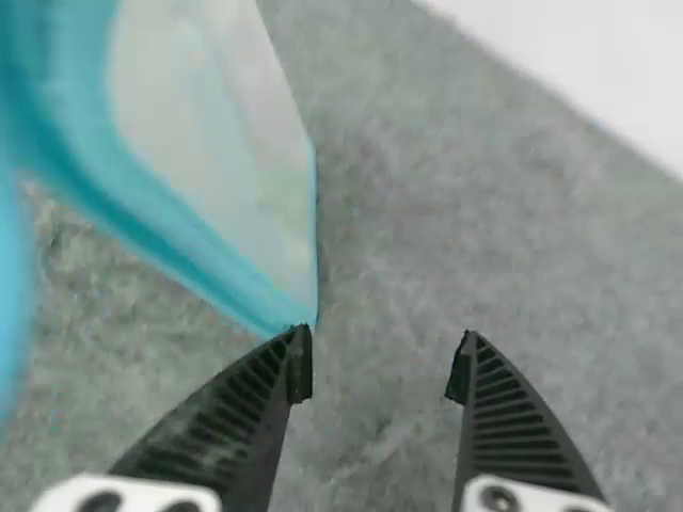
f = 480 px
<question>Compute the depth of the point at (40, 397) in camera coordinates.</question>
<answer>Approximately 21.1cm</answer>
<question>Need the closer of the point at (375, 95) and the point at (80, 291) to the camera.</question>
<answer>The point at (80, 291)</answer>
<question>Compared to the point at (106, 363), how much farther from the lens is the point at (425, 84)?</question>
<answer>Approximately 14.2cm</answer>
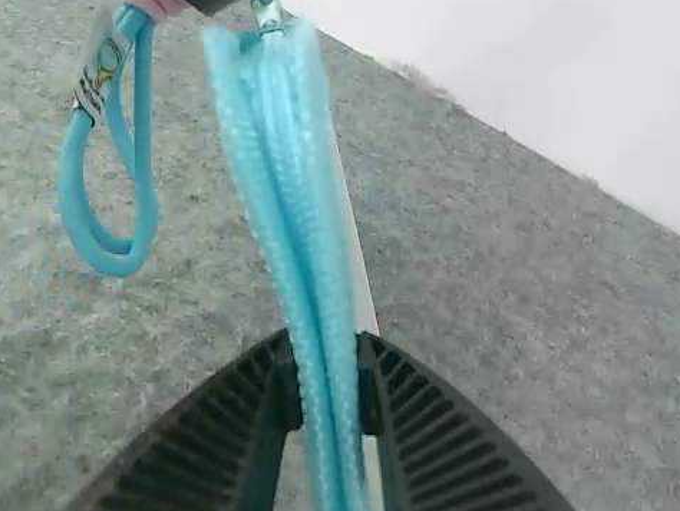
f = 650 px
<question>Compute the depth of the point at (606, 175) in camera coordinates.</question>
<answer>Approximately 56.2cm</answer>
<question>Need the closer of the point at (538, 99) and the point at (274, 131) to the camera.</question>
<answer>The point at (274, 131)</answer>
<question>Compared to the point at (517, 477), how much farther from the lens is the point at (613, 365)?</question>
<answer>Approximately 33.6cm</answer>
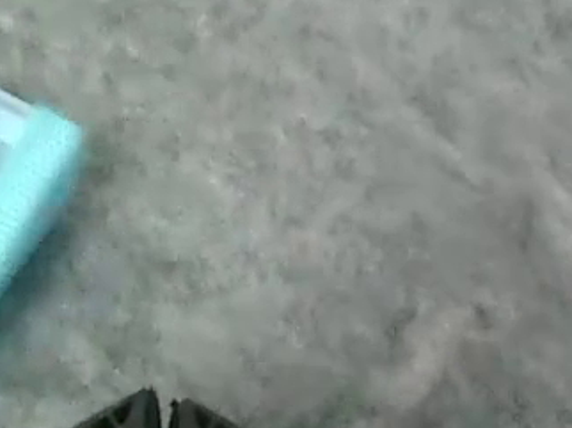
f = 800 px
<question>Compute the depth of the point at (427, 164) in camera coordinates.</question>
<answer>Approximately 19.9cm</answer>
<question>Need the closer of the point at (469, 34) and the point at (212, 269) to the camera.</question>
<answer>The point at (212, 269)</answer>
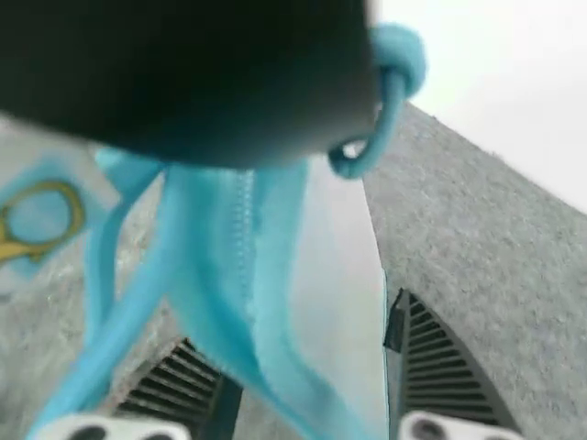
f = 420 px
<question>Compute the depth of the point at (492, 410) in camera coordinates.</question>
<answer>Approximately 8.0cm</answer>
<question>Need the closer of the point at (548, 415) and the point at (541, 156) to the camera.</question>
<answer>The point at (548, 415)</answer>
